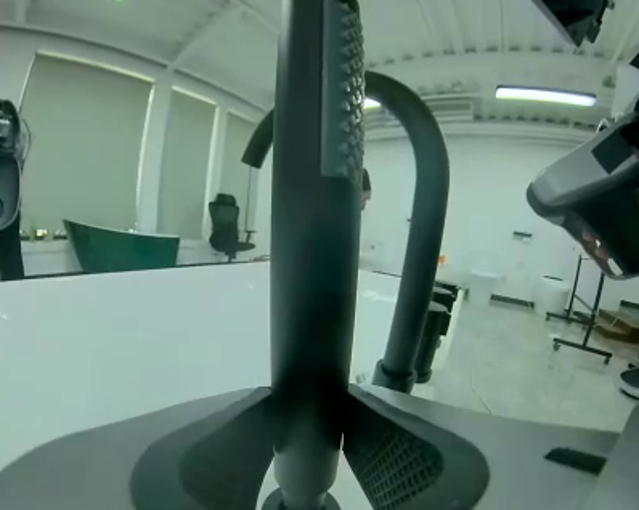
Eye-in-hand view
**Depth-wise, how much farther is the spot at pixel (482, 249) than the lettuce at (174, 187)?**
The camera can't see the lettuce from here.

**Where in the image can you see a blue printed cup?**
No blue printed cup in view, so I can't say.

**I'd like the distance from the camera to the curved spout.**
0.16 meters or so.

